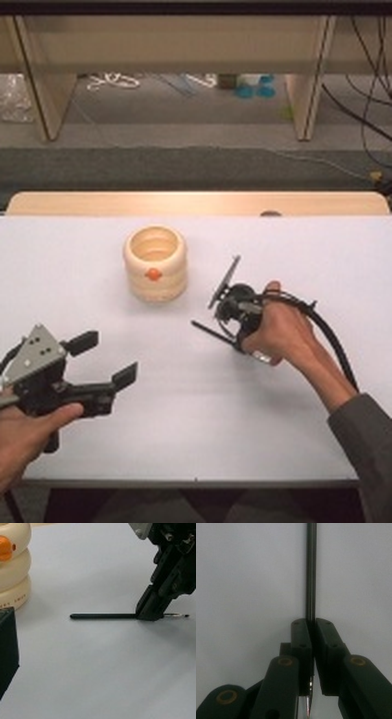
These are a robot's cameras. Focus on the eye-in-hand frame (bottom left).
depth order the thin black pen located at column 105, row 616 vs point column 52, row 673 - farther: the thin black pen located at column 105, row 616
3D dist the thin black pen located at column 105, row 616 to point column 131, row 625: 31 mm
point column 131, row 625 vs point column 151, row 706 nearer: point column 151, row 706
point column 15, row 558 depth estimate: 253 mm
point column 97, row 695/point column 151, row 639 farther from lens: point column 151, row 639
point column 98, row 525 depth: 539 mm
range point column 52, row 673 to point column 98, row 525: 388 mm
